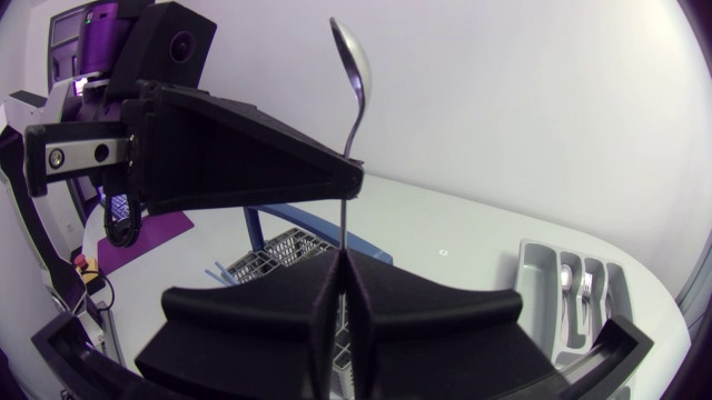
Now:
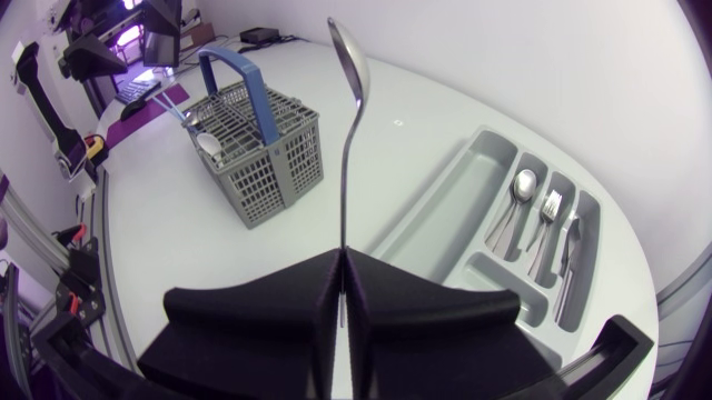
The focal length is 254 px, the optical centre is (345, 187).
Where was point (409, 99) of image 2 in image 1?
[440, 221]
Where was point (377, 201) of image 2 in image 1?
hidden
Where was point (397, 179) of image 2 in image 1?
hidden
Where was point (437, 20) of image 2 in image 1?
[451, 133]
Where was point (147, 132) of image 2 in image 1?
[151, 265]
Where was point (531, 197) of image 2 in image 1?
[571, 287]
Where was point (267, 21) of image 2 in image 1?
hidden
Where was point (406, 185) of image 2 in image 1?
hidden
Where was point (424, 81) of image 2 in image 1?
[443, 197]
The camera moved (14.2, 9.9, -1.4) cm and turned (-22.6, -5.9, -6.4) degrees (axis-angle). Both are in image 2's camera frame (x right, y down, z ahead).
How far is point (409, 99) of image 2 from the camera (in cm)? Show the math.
Match in image 1: (440, 221)
Lens distortion: small
Corrected for the turn = (440, 221) rotated by (22.6, 5.9, 6.4) degrees = (474, 131)
Parallax in x = 474 - 409 = 65 px
Pixels from centre = 474 - 345 = 129 px
Depth = (focal length * move right - pixels from centre * move ahead) / parallax = (254 * 14.2 - 129 * (-1.4)) / 65 = (3606.8 - (-180.6)) / 65 = 3787.4 / 65 = 58.3 cm
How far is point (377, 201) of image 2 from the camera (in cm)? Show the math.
Match in image 1: hidden, so can't triangulate
Depth by eye ~ 36.5 cm
